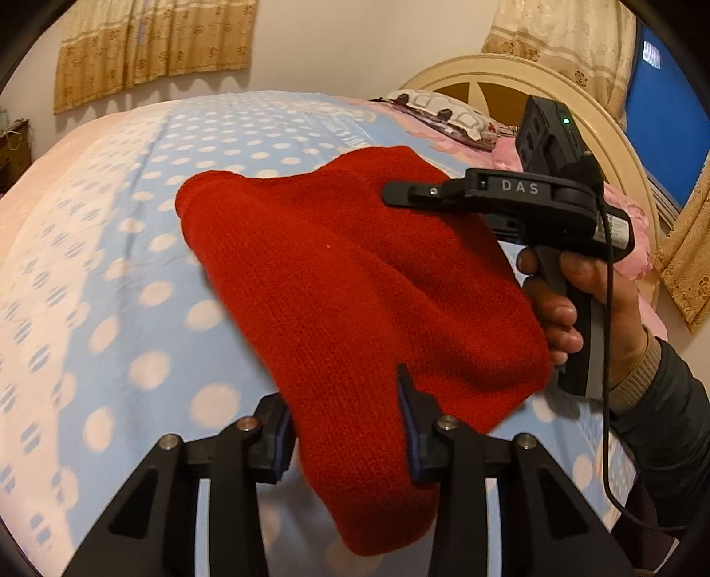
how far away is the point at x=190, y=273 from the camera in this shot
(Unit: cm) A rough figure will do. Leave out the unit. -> 20
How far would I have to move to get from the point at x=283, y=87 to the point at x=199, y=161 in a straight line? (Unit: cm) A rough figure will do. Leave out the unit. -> 182
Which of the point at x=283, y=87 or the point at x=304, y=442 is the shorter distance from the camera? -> point at x=304, y=442
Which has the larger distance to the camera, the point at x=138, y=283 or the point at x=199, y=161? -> point at x=199, y=161
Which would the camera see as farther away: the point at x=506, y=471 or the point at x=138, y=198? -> point at x=138, y=198
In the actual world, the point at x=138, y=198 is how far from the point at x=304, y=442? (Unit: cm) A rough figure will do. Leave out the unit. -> 36
